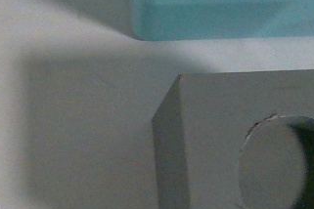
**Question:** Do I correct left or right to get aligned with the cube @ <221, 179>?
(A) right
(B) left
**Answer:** A

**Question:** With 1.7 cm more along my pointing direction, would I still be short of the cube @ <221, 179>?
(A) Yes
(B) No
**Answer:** A

